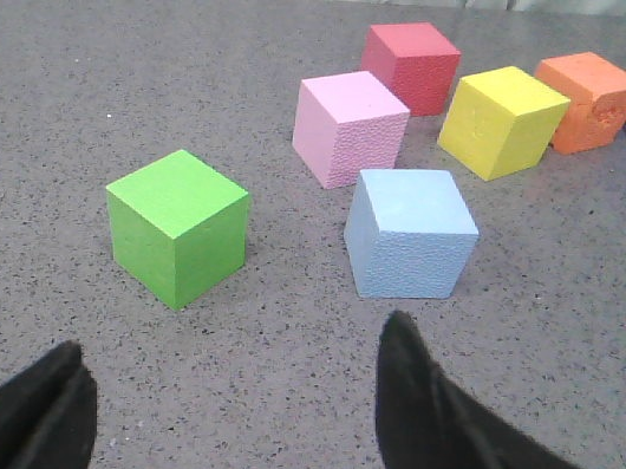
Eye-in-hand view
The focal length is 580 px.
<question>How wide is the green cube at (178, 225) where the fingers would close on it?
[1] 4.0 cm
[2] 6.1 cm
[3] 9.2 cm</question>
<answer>[3] 9.2 cm</answer>
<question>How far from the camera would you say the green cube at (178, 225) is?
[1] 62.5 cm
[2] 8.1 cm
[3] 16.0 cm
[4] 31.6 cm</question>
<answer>[4] 31.6 cm</answer>
